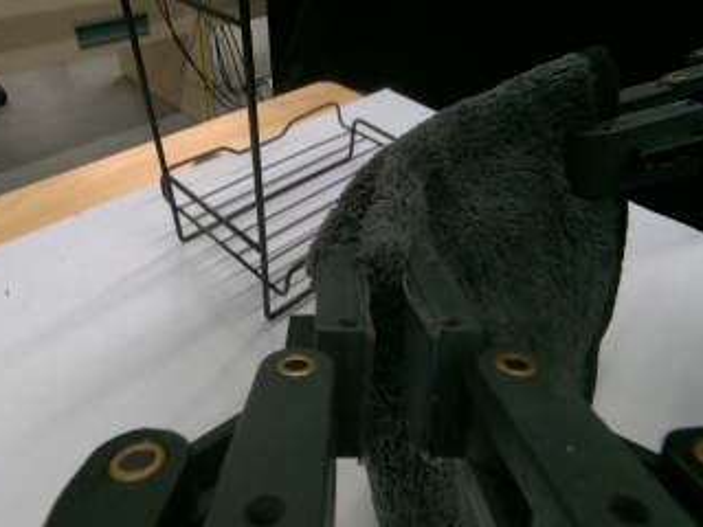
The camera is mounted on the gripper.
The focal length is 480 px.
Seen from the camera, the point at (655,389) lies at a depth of 12.4 in.
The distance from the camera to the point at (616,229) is 7.0 in.
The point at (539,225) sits 6.5 in from the camera.
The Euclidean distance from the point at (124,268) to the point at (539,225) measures 11.6 in.
